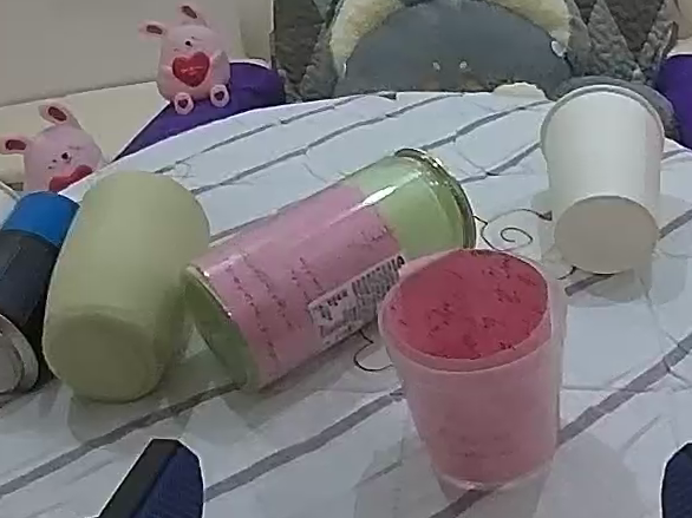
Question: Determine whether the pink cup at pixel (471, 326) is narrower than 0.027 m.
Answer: Nope.

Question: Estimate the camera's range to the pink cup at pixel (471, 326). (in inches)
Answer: The camera is 11.2 in from the pink cup at pixel (471, 326).

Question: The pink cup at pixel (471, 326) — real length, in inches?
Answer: It's about 3.5 in long.

